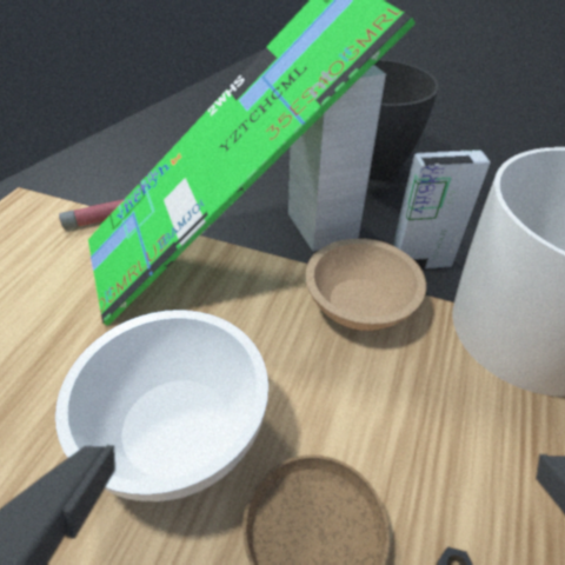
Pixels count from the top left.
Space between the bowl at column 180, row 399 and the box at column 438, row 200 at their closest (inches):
4.9
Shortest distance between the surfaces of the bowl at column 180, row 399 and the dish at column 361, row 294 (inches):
2.1
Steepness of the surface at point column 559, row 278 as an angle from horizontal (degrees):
89
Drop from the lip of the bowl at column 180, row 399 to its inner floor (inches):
1.3
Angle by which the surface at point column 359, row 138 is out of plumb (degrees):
0
